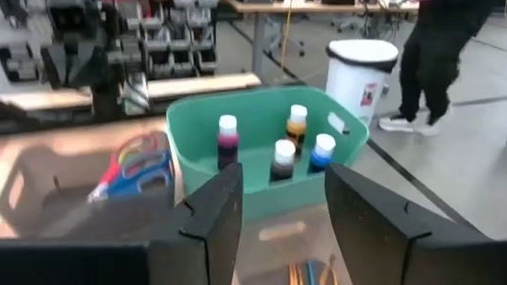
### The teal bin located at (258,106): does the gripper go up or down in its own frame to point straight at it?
down

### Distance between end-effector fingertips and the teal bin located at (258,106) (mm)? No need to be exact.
~429 millimeters

